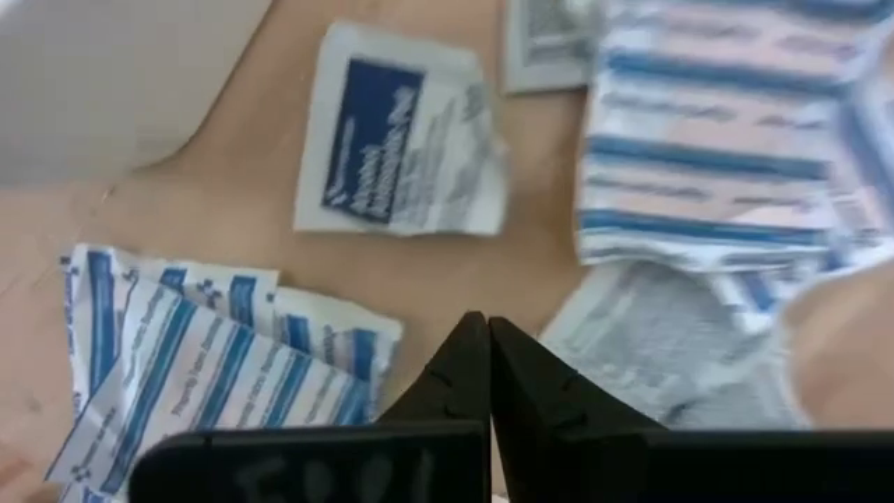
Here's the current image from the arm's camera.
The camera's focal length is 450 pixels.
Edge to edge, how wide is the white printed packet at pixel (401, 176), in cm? Around 4.6 centimetres across.
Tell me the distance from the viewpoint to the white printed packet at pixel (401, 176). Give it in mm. Around 110 millimetres.
